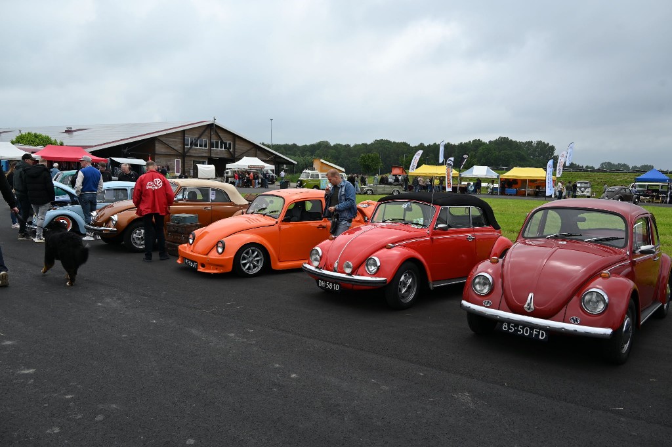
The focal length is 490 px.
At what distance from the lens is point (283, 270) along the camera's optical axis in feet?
30.6

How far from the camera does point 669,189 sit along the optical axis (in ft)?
126

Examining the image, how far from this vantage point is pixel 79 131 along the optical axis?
2308 inches

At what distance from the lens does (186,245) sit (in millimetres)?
9055

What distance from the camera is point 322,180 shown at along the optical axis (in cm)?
4531

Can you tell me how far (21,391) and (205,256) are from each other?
460 centimetres

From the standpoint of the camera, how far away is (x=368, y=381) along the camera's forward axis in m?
4.27

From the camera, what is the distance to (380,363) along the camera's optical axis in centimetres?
468

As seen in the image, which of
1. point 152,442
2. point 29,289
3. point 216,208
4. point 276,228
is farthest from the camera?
point 216,208

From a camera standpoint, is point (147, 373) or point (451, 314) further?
point (451, 314)

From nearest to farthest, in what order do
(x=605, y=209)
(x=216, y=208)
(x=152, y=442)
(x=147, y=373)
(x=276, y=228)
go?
(x=152, y=442) → (x=147, y=373) → (x=605, y=209) → (x=276, y=228) → (x=216, y=208)

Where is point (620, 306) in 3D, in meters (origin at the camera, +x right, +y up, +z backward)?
(2.70, -0.78, -4.64)

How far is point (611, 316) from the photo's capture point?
4.59m

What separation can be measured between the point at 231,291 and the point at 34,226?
7.53 meters

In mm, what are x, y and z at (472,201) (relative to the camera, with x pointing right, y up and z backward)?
(2243, 368, -8062)

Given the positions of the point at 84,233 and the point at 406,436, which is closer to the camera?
the point at 406,436

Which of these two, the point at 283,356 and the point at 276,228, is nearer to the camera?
the point at 283,356

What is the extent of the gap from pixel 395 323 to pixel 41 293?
510cm

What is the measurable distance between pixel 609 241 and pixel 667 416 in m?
2.42

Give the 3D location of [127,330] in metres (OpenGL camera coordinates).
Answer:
(-2.34, -1.20, -5.49)

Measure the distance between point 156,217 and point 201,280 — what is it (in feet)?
7.45

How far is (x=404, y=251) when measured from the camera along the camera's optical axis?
22.4 feet

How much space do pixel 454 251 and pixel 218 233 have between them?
4.10m
